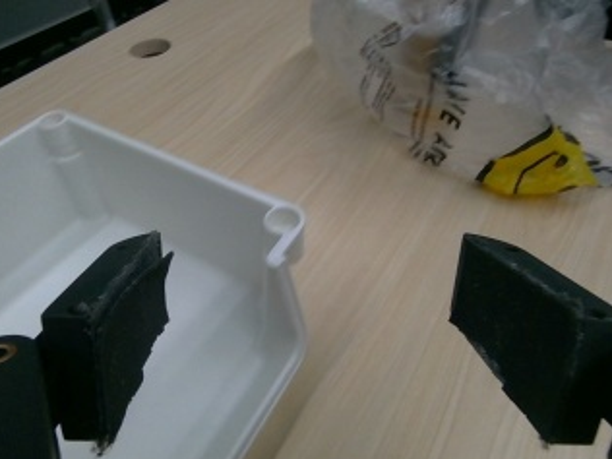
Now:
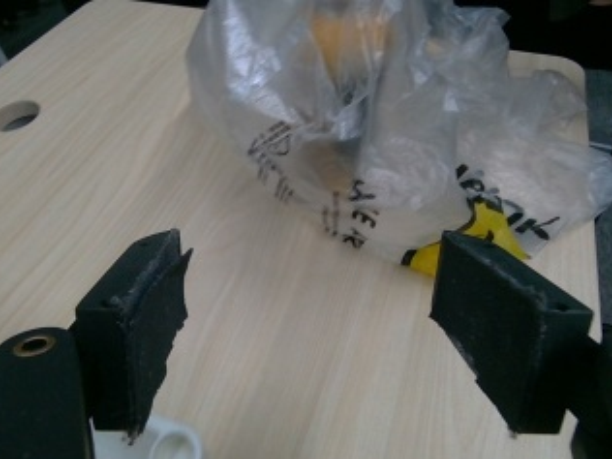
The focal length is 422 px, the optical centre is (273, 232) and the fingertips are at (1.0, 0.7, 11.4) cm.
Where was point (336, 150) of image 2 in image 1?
[438, 40]
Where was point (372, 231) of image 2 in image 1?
[456, 134]
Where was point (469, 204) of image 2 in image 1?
[548, 119]
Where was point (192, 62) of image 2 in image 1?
out of view
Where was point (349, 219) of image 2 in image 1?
[437, 122]
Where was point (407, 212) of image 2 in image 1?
[493, 104]
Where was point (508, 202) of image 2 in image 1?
[585, 152]
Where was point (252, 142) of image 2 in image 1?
[366, 41]
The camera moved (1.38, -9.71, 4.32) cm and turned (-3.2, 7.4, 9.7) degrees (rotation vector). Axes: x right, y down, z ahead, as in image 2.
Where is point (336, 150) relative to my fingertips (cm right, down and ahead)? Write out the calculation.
Match in image 1: (438, 40)
Lens distortion: small
With the camera's turn undone = (438, 40) rotated by (3.2, -7.4, -9.7) degrees = (346, -2)
Disparity in y = -2 − 150 = -152 px
Pixels from centre = -2 − 232 = -234 px
Depth = (focal length × move down − pixels from centre × move ahead) ÷ disparity = (422 × (-9.71) − (-234) × 4.32) ÷ (-152) = (-4097.62 − (-1010.88)) ÷ (-152) = -3086.74 ÷ (-152) = 20.3 cm
Right of the camera = (x − centre x) × depth ÷ focal length = (336 − 273) × 20.3 ÷ 422 = 3.0 cm
Down from the camera = (y − centre y) × depth ÷ focal length = (150 − 232) × 20.3 ÷ 422 = -3.9 cm
Offset = (right, down, depth) − fingertips = (3.0, -3.9, 20.3) − (1.0, 0.7, 11.4) = (2.0, -4.6, 8.9) cm
Between the fingers? no
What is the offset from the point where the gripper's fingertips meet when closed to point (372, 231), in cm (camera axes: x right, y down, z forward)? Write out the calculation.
Match in image 1: (456, 134)
Lens distortion: small
With the camera's turn undone = (456, 134) rotated by (3.2, -7.4, -9.7) degrees = (377, 89)
Disparity in y = 89 − 231 = -142 px
Pixels from centre = 89 − 232 = -143 px
Depth = (focal length × move down − pixels from centre × move ahead) ÷ disparity = (422 × (-9.71) − (-143) × 4.32) ÷ (-142) = (-4097.62 − (-617.76)) ÷ (-142) = -3479.86 ÷ (-142) = 24.5 cm
Right of the camera = (x − centre x) × depth ÷ focal length = (372 − 273) × 24.5 ÷ 422 = 5.7 cm
Down from the camera = (y − centre y) × depth ÷ focal length = (231 − 232) × 24.5 ÷ 422 = -0.1 cm
Offset = (right, down, depth) − fingertips = (5.7, -0.1, 24.5) − (1.0, 0.7, 11.4) = (4.7, -0.8, 13.1) cm
Between the fingers? no
